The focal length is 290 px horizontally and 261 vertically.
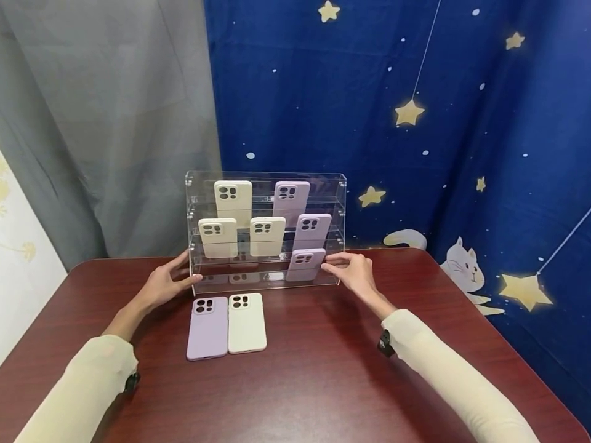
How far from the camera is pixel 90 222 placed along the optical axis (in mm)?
767

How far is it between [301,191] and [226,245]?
324 mm

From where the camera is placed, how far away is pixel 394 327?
18.93 inches

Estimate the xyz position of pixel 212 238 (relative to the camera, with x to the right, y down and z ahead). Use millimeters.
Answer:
(-178, 39, 631)

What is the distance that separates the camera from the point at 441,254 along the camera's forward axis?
0.85 meters

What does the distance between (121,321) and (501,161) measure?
825mm

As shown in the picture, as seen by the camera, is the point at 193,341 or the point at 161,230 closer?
the point at 193,341

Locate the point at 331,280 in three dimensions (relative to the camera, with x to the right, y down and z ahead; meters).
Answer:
(0.097, 0.173, 0.766)

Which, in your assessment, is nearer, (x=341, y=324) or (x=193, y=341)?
(x=193, y=341)

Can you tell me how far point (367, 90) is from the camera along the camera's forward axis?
0.61 metres

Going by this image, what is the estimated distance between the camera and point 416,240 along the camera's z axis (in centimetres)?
90.8

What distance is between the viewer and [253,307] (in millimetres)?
662

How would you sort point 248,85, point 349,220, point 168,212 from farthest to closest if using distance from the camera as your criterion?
point 349,220 → point 168,212 → point 248,85

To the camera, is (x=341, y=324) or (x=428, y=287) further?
(x=428, y=287)

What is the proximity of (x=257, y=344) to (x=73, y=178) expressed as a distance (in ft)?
2.01

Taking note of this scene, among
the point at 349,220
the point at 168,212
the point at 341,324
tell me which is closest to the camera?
the point at 341,324

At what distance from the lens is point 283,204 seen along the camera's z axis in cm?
65.4

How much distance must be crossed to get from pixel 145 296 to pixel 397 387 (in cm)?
50.5

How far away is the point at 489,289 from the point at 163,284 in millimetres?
735

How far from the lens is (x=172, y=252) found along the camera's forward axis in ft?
2.68

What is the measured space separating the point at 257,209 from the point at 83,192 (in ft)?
1.43

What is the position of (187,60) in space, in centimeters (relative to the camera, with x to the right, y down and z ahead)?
(-19.8, -33.1, 54.5)

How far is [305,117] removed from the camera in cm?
62.7
